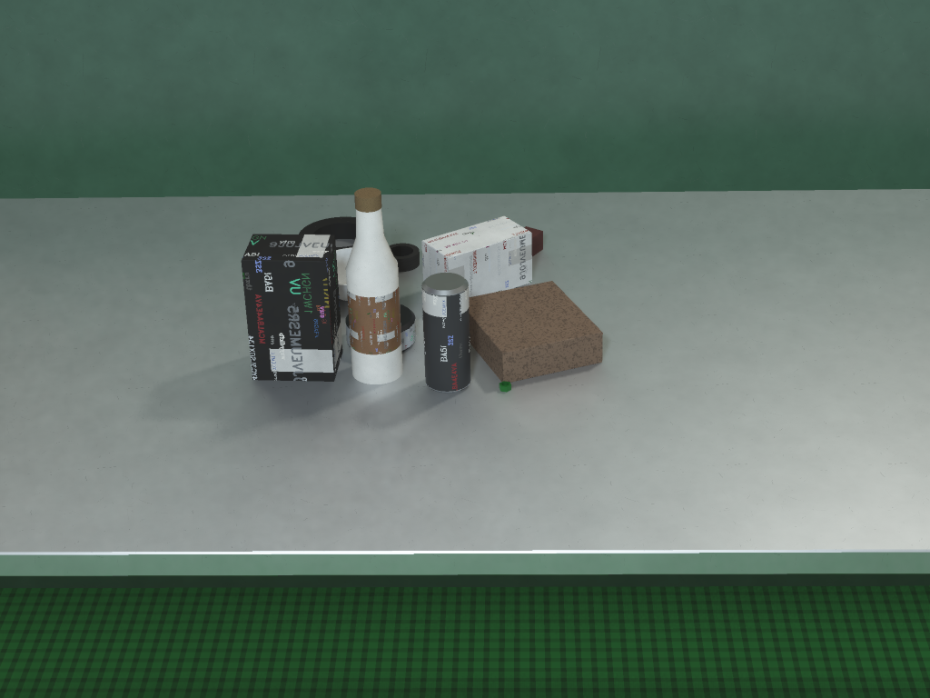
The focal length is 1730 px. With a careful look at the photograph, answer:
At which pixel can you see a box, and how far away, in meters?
(292, 307), 1.992 meters

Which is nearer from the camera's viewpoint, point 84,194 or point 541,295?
point 541,295

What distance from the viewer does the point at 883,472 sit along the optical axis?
1842 millimetres

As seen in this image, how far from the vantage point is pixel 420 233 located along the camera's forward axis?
7.833 ft

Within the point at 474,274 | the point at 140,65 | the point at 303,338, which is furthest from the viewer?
the point at 140,65

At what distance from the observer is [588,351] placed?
2.045 m

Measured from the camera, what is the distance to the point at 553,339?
202.7 centimetres

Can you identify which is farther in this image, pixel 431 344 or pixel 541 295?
pixel 541 295

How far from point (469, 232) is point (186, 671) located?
104.6 cm

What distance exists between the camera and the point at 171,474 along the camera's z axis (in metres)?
1.870

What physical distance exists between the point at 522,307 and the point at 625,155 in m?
0.616

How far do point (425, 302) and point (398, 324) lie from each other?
6.6 centimetres

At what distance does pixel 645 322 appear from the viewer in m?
2.147

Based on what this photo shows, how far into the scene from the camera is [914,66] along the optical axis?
2556mm

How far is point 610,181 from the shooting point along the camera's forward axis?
8.722 feet

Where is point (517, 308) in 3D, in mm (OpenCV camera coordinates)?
(63, -49, 2097)

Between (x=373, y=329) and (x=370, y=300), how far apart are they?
3.8cm

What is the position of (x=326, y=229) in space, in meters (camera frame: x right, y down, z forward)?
(-0.189, -0.163, 2.362)
